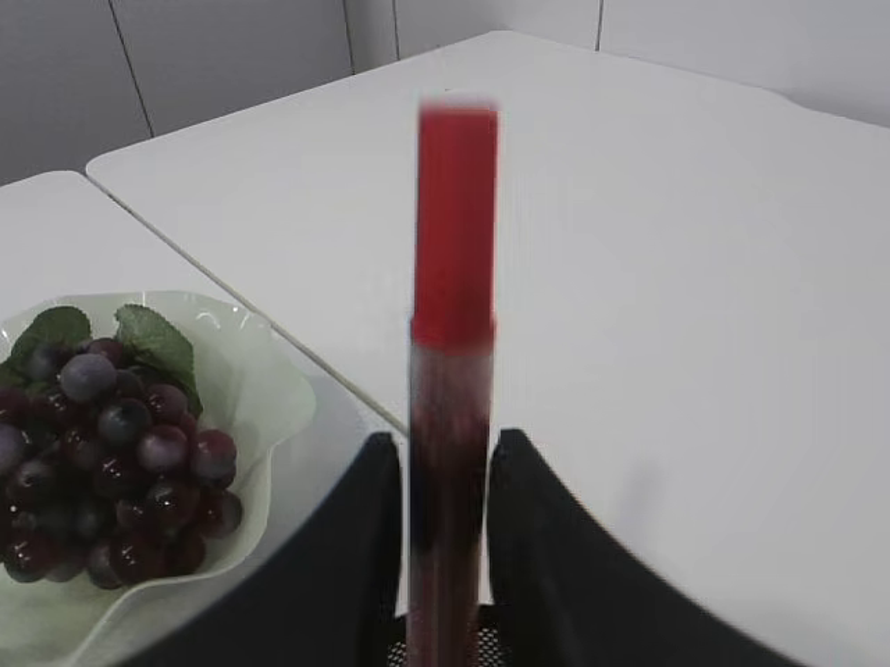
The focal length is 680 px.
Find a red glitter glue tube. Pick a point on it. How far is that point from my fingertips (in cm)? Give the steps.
Where the fingertips would meet: pixel (441, 450), depth ≈ 12.1 cm
Red glitter glue tube: pixel (452, 325), depth ≈ 9.7 cm
Forward = object depth − fingertip depth = 9.7 − 12.1 = -2.4 cm
Right of the fingertips ≈ 0.2 cm
Down from the fingertips ≈ -2.3 cm
Distance = √(forward² + right² + down²) = √((-2.4)² + 0.2² + (-2.3)²) = 3.3 cm
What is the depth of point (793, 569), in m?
0.284
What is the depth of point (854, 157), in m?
0.580
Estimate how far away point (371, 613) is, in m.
0.085
